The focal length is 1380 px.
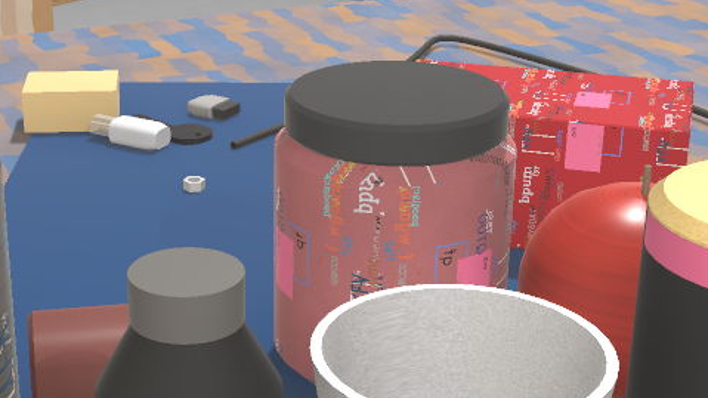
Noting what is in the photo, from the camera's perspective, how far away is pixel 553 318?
0.40m

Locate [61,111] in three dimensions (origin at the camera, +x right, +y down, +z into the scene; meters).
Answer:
(-0.165, -0.049, 0.769)

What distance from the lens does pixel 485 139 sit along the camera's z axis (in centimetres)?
48.0

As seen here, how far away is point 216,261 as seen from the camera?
1.166 feet

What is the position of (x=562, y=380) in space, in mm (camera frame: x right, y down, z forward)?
(59, 51, 398)

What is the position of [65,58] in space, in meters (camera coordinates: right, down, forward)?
(-0.194, -0.095, 0.921)

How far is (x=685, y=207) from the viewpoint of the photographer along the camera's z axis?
39.4 cm

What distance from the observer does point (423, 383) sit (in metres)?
0.42

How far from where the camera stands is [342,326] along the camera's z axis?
15.49 inches

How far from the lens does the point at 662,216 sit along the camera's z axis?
0.40 m

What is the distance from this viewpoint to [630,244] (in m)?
0.47

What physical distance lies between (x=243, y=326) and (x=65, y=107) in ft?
1.46

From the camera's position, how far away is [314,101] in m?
0.49
